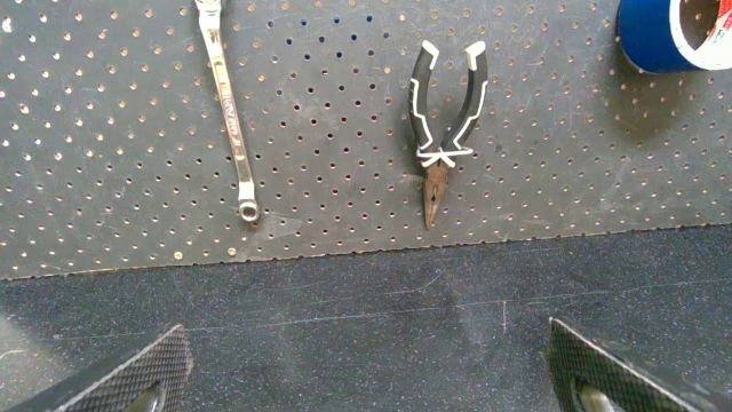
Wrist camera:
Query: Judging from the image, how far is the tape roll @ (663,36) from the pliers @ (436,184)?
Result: 197 millimetres
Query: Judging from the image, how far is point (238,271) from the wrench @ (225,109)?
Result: 153 millimetres
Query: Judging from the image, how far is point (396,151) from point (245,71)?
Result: 144 millimetres
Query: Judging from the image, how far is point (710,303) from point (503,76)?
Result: 245 millimetres
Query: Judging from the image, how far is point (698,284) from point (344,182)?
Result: 314 millimetres
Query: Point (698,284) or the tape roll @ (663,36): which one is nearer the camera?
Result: The tape roll @ (663,36)
